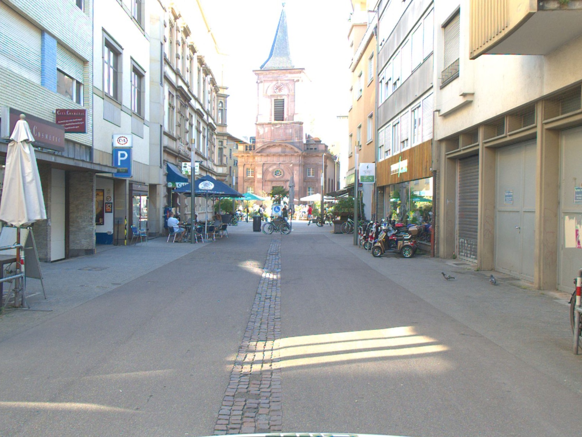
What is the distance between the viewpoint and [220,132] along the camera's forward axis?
188 feet

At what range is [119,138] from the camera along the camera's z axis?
70.7ft

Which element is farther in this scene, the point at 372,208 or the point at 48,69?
the point at 372,208

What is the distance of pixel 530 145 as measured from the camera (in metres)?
13.6

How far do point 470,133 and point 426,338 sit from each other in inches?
437

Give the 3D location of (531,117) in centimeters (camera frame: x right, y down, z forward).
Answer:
(535, -215, 1314)

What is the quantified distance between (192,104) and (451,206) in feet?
82.9

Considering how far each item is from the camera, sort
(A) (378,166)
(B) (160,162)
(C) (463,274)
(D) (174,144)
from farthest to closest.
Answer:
(D) (174,144)
(A) (378,166)
(B) (160,162)
(C) (463,274)

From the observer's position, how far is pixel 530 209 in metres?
13.5

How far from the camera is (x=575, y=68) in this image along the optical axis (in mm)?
10413

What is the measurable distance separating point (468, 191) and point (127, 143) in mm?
12146

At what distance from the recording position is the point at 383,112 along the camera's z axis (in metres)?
29.7

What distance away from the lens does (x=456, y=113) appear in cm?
1747

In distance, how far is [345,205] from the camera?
37.0 m

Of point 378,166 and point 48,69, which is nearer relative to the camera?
point 48,69

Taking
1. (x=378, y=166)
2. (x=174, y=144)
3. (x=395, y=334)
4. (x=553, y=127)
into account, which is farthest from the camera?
(x=174, y=144)

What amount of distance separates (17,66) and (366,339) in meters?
10.9

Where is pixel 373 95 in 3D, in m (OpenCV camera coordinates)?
(4.70, -6.65, 33.43)

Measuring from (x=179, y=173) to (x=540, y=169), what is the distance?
2308cm

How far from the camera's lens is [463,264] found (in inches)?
668

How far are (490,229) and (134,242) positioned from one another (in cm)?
1503

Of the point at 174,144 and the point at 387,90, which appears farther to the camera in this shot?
the point at 174,144

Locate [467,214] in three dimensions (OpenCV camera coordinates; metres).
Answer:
(5.49, -0.11, 18.34)
